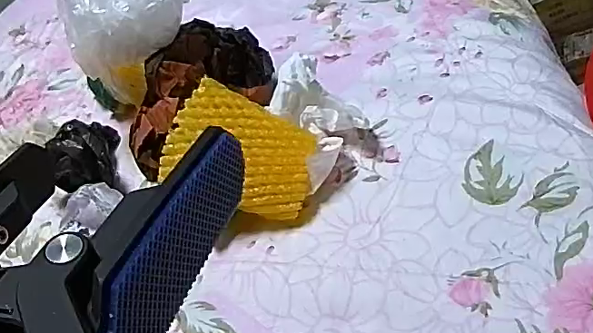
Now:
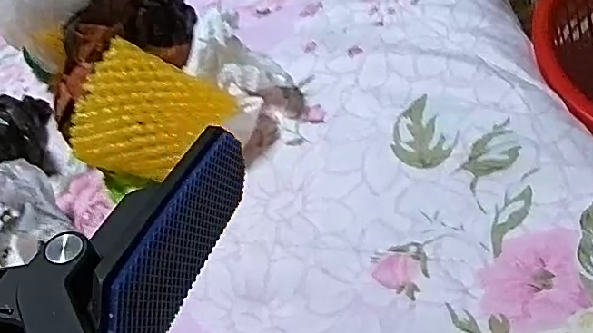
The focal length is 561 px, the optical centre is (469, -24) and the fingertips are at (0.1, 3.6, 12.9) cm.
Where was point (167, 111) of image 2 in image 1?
[254, 146]
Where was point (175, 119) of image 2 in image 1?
[262, 154]
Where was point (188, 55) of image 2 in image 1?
[270, 96]
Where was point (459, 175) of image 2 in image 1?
[525, 211]
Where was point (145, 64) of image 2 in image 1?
[232, 103]
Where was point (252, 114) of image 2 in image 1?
[331, 153]
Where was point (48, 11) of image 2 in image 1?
[132, 47]
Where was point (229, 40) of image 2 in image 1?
[310, 84]
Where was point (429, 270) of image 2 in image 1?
[499, 292]
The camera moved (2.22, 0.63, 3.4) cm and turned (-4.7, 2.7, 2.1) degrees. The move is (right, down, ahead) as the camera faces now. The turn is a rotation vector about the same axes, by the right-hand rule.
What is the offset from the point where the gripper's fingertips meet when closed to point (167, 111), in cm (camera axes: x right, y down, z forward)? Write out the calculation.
Match in image 1: (254, 146)
Lens distortion: too large to triangulate
Depth by eye ≈ 23.2 cm
Right of the camera ≈ -14.3 cm
Down from the camera ≈ 6.4 cm
From the fingertips = (right, down, depth) − fingertips = (-14.3, 6.4, 23.2) − (0.1, 3.6, 12.9) = (-14.4, 2.8, 10.3) cm
Between the fingers? no
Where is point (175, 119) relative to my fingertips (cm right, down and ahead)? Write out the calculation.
Match in image 1: (262, 154)
Lens distortion: too large to triangulate
Depth by eye ≈ 23.1 cm
Right of the camera ≈ -13.8 cm
Down from the camera ≈ 6.7 cm
From the fingertips = (right, down, depth) − fingertips = (-13.8, 6.7, 23.1) − (0.1, 3.6, 12.9) = (-13.9, 3.1, 10.2) cm
Between the fingers? no
